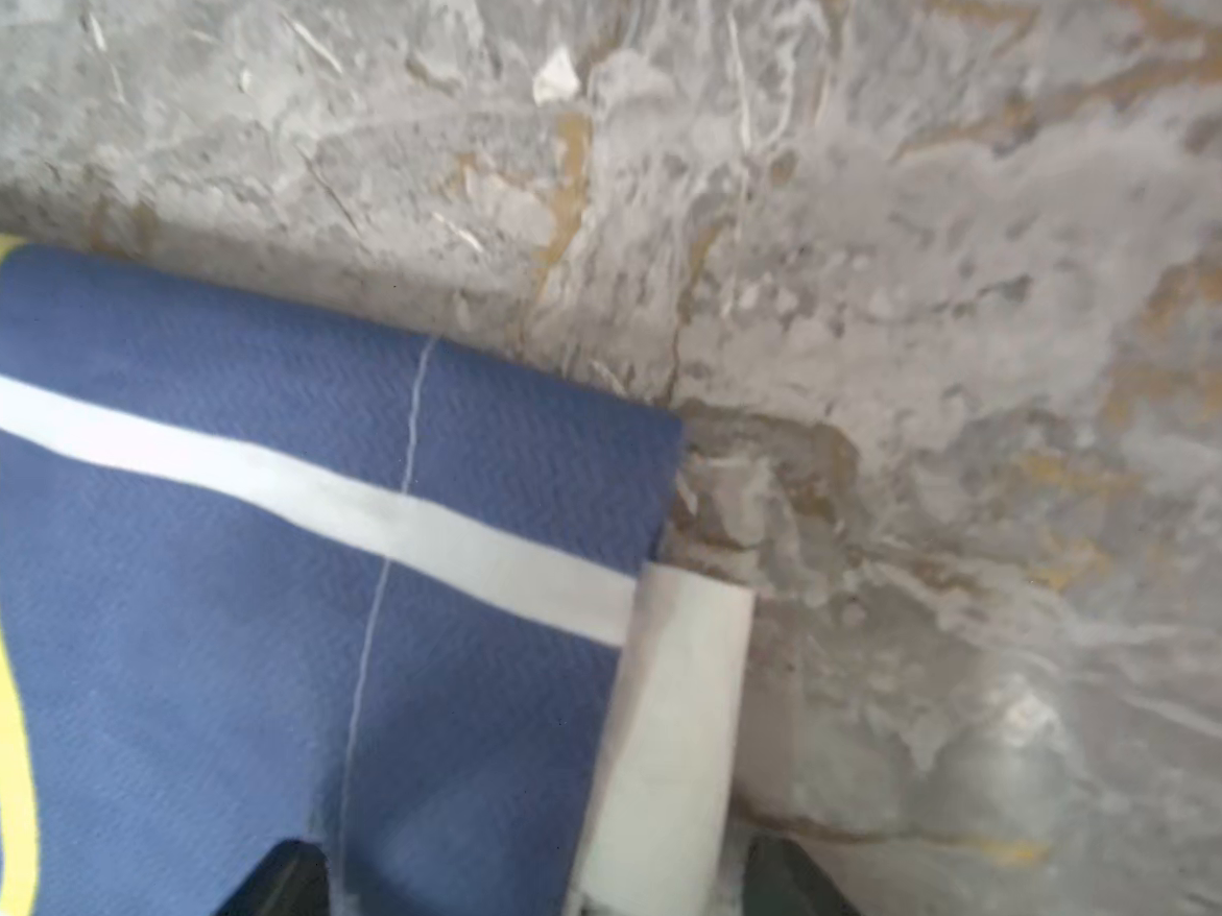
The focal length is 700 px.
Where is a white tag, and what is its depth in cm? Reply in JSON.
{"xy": [672, 725], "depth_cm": 9.3}
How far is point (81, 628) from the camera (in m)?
0.109
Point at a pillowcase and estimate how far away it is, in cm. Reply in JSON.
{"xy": [174, 621], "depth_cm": 10.4}
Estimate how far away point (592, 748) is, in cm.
9.2
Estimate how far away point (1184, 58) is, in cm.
7.2
